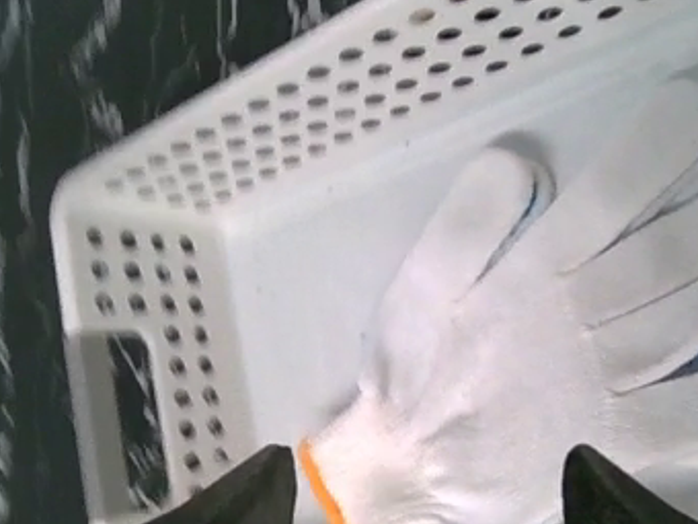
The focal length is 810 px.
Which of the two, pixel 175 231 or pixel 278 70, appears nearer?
pixel 278 70

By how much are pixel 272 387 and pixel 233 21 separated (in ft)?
0.608

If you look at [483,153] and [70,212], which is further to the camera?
[70,212]

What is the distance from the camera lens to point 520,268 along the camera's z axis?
11.51 inches

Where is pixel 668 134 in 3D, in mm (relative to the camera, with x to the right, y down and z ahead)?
(107, -43, 266)

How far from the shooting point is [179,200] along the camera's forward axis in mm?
384

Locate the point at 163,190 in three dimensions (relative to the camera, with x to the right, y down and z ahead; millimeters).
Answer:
(-81, -30, 371)

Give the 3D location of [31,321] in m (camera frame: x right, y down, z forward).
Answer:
(-0.199, 0.039, 0.532)

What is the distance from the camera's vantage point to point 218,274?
410 millimetres

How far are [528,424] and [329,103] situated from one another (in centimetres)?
14.0

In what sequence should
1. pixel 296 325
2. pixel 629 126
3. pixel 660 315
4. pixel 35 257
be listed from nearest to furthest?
pixel 660 315
pixel 629 126
pixel 296 325
pixel 35 257

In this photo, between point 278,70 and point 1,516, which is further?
point 1,516

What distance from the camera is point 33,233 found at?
0.537 m

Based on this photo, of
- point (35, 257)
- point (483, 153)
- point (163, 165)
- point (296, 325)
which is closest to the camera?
point (483, 153)

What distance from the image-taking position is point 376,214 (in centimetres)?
35.6

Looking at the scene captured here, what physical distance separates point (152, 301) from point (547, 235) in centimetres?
18.8

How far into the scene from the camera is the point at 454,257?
1.026 ft

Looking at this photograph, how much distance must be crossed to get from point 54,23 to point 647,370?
43.8 cm

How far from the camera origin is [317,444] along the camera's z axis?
1.109ft

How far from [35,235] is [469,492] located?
36.3cm

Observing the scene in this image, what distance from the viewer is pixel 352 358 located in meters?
0.360

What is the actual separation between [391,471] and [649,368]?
0.370 ft

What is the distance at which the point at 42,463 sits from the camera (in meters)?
0.516
